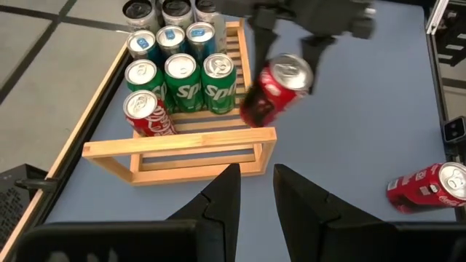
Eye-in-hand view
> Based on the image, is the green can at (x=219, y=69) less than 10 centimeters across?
Yes
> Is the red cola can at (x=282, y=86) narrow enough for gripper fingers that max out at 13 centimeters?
Yes
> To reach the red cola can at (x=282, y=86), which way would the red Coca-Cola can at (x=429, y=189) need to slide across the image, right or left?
Left
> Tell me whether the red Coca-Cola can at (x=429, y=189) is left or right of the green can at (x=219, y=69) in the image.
Right
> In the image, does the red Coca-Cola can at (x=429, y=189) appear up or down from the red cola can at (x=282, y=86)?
Down
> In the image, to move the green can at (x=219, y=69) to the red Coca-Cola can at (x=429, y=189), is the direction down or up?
Down
